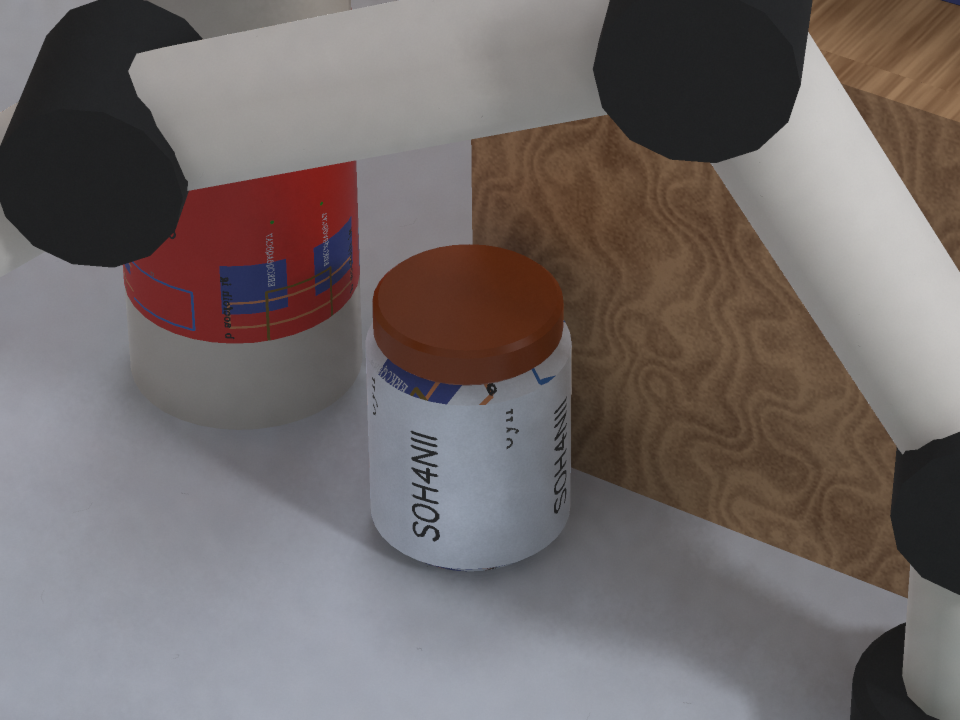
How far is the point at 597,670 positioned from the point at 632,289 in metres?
0.13

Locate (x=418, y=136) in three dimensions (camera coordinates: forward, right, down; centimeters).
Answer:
(122.5, -1.9, -6.8)

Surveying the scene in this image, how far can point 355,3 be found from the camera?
68.40 inches

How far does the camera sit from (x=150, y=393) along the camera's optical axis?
59.51 inches

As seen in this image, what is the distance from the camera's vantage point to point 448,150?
1647mm

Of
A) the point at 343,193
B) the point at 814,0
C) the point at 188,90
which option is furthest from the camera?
the point at 343,193

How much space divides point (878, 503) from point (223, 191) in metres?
0.26

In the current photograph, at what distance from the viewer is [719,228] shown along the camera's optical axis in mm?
1378

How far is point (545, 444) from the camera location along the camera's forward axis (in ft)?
4.62

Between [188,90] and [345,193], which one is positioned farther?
[345,193]

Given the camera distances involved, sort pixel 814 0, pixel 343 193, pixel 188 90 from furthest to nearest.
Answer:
pixel 343 193, pixel 814 0, pixel 188 90

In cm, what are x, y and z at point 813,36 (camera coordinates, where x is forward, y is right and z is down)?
(133.9, 11.0, -10.7)

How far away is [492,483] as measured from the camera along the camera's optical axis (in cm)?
140.4

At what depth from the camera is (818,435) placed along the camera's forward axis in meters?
1.40

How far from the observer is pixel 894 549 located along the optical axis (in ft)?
4.63

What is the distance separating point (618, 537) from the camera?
4.754ft

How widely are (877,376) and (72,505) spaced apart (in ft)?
1.17

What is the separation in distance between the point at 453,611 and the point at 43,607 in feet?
0.47

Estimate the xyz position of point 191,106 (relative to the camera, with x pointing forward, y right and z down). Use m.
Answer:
(1.246, -0.089, -0.078)

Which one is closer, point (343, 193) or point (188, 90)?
point (188, 90)

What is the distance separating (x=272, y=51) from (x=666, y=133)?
13.3 centimetres

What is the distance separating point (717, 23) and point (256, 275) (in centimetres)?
34.4

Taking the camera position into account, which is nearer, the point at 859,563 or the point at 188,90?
the point at 188,90
